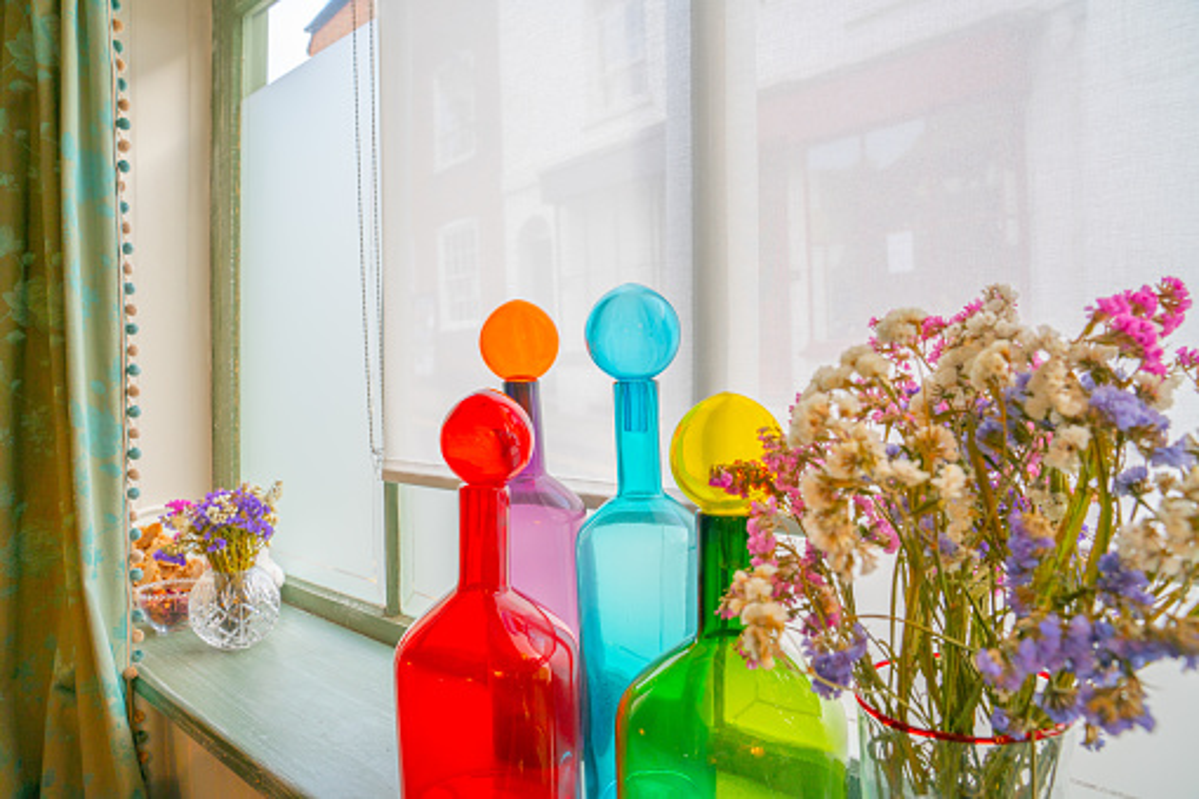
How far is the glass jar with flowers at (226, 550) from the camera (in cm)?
153.6
